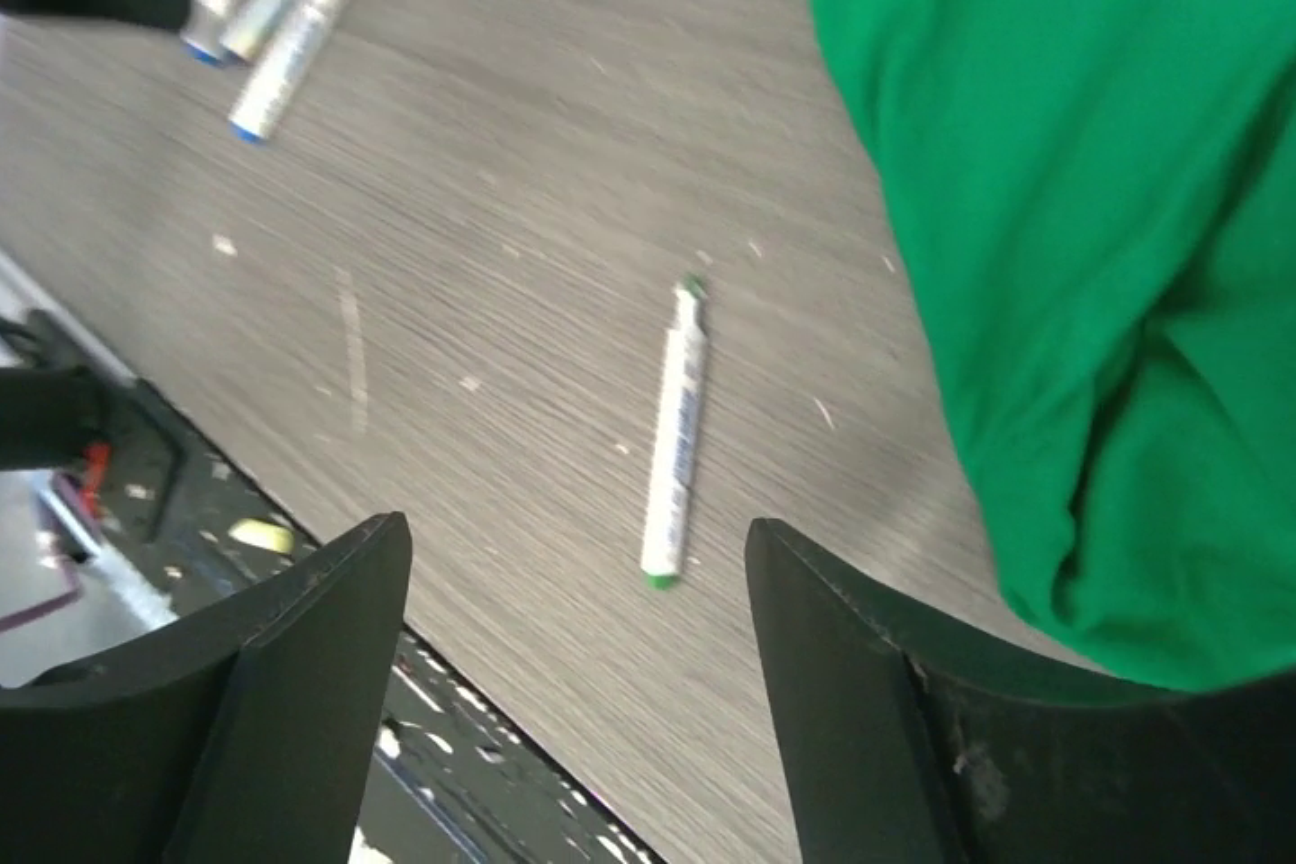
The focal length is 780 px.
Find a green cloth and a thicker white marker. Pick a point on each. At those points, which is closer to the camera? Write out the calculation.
Green cloth: pixel (1115, 139), depth ~ 20.0 cm
Thicker white marker: pixel (684, 337), depth ~ 27.5 cm
Comparison: 20.0 < 27.5
Answer: green cloth
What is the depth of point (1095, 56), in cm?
20.0
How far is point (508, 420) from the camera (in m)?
0.32
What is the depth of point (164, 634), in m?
0.09
